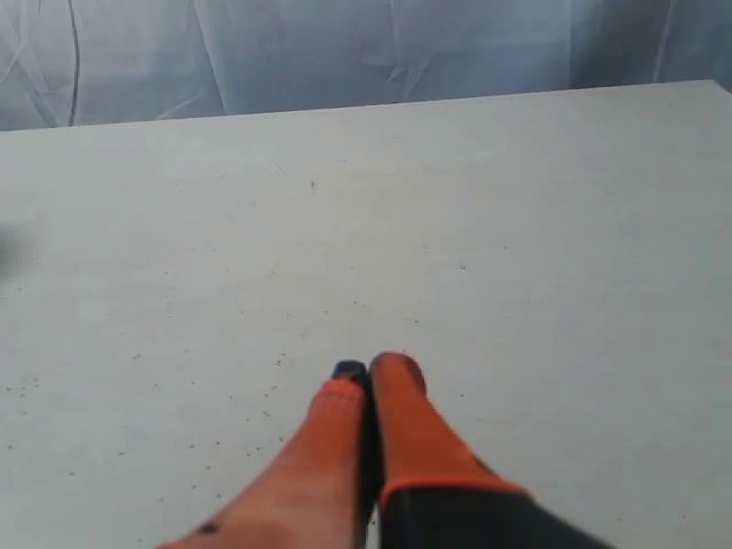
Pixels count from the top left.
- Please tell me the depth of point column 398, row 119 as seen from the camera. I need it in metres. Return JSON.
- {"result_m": 0.627}
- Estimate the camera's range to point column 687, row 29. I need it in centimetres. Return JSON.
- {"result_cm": 68.9}
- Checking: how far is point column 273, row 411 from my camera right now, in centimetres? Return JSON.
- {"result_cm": 32.5}
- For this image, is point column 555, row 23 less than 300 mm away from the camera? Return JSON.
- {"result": false}
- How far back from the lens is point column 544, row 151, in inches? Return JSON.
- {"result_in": 21.3}
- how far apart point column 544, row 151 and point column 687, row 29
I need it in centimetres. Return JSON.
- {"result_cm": 31.7}
